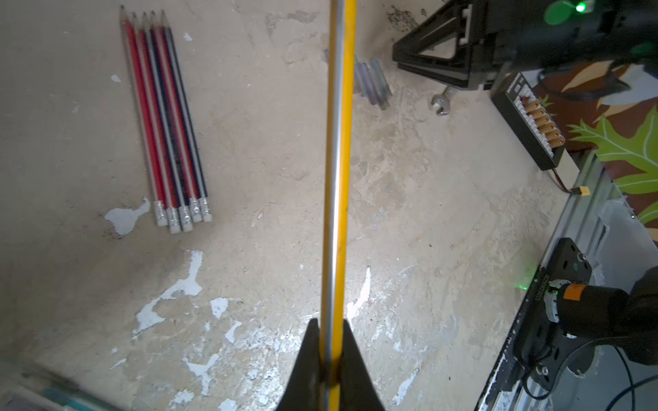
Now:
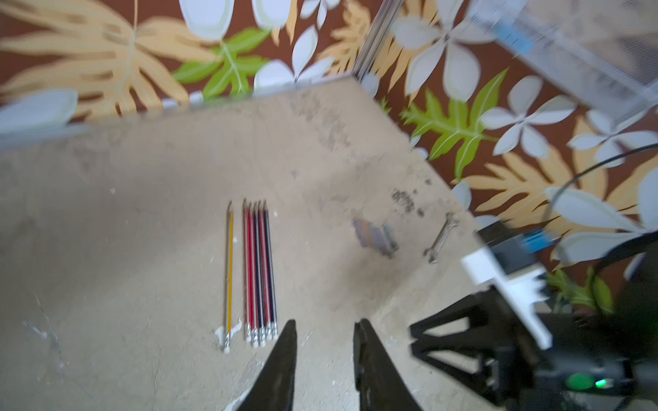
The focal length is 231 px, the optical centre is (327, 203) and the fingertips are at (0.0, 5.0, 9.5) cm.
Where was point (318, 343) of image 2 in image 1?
[276, 222]
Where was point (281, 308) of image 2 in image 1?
[215, 181]
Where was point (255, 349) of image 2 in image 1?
[176, 235]
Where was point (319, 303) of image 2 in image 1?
[275, 172]
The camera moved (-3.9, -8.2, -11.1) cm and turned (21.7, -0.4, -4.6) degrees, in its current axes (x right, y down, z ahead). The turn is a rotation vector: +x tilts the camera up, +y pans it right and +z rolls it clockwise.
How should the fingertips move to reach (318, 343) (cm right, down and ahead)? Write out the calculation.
Same point in image 1: (276, 222)
Lens distortion: small
Without the rotation = (276, 222) rotated by (-21.7, 0.4, 4.6) degrees = (267, 313)
Disparity in x = 267 - 318 = -51 px
Pixels from centre = 267 - 327 = -60 px
Depth = (focal length * move right - pixels from centre * move ahead) / disparity = (231 * (-3.9) - (-60) * (-11.1)) / (-51) = (-900.9 - 666) / (-51) = -1566.9 / (-51) = 30.7 cm
Right of the camera ~ -1.2 cm
Down from the camera ~ 17.5 cm
From the fingertips = (right, down, depth) - fingertips = (-1.2, 17.5, 30.7) - (0.0, 5.0, 9.5) = (-1.2, 12.5, 21.2) cm
Between the fingers? no
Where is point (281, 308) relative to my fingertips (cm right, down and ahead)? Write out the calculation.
Same point in image 1: (215, 181)
Lens distortion: small
Without the rotation = (215, 181) rotated by (-21.7, 0.4, 4.6) degrees = (212, 261)
Disparity in x = 212 - 281 = -69 px
Pixels from centre = 212 - 327 = -115 px
Depth = (focal length * move right - pixels from centre * move ahead) / disparity = (231 * (-3.9) - (-115) * (-11.1)) / (-69) = (-900.9 - 1276.5) / (-69) = -2177.4 / (-69) = 31.6 cm
Right of the camera ~ -6.2 cm
Down from the camera ~ 13.5 cm
From the fingertips = (right, down, depth) - fingertips = (-6.2, 13.5, 31.6) - (0.0, 5.0, 9.5) = (-6.2, 8.5, 22.1) cm
Between the fingers? no
